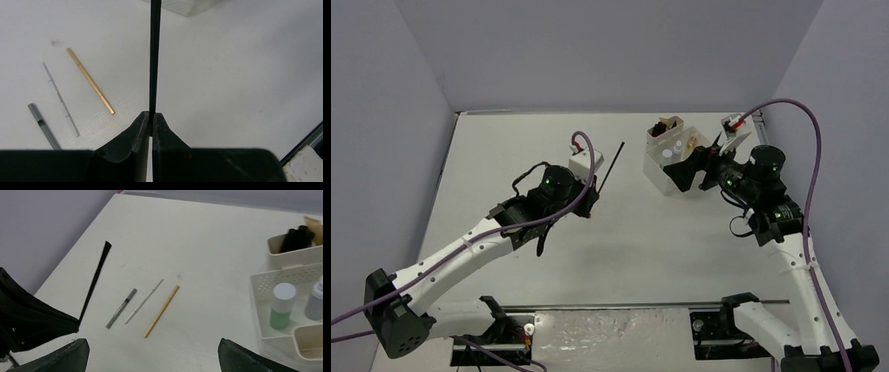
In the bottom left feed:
Laterally, the thin white stick at x=144, y=301 lies away from the gripper tips by 0.023m left.
In the gripper's forward direction, the gap from the tips to the grey bottle at x=318, y=298 measures 0.161m.
